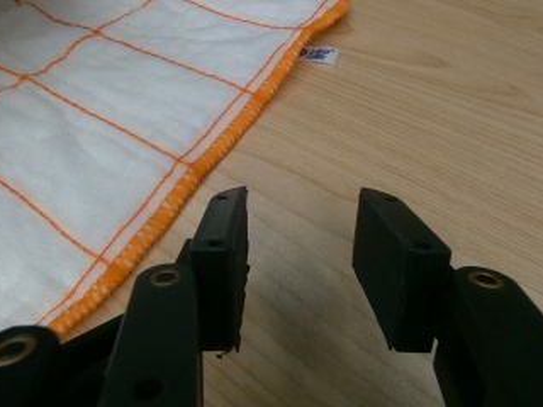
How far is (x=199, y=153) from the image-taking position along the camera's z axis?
14.6cm

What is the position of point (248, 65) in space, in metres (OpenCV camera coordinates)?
(-0.011, -0.066, 0.174)

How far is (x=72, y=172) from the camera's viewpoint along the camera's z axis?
0.141m

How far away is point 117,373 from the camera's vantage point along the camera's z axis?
48mm

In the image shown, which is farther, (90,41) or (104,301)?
(90,41)

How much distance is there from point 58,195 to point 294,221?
8.8cm

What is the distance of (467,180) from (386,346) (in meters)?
0.073

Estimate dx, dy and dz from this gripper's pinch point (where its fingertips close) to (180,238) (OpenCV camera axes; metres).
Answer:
(-0.038, 0.006, 0.014)

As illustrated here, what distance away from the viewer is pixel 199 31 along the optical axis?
18.8 centimetres

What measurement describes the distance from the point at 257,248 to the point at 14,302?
0.257ft

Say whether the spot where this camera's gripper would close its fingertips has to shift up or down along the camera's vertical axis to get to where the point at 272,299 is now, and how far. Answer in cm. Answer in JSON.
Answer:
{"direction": "down", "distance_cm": 2.4}

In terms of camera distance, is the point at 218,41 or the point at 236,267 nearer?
the point at 236,267

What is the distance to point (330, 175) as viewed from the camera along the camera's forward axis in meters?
0.142

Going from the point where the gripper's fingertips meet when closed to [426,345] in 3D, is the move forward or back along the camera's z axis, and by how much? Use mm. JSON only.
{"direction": "back", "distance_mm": 42}

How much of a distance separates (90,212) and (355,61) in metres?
0.136

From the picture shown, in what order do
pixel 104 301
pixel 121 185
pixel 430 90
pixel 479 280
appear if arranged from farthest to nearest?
pixel 430 90
pixel 121 185
pixel 104 301
pixel 479 280

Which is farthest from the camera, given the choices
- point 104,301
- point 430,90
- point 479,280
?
point 430,90

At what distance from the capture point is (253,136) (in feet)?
0.498

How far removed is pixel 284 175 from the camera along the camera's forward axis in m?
0.142

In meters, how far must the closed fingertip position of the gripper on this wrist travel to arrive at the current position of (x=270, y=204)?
0.024

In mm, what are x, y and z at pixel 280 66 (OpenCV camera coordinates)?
(4, -61, 165)

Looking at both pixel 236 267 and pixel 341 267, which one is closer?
pixel 236 267

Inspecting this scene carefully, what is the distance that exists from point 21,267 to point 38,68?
0.338 ft

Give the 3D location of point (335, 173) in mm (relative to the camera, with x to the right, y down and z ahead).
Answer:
(24, -11, 143)

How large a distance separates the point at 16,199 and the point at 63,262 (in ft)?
0.115

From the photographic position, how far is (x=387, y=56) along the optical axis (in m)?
0.180

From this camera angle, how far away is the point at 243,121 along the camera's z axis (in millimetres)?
154
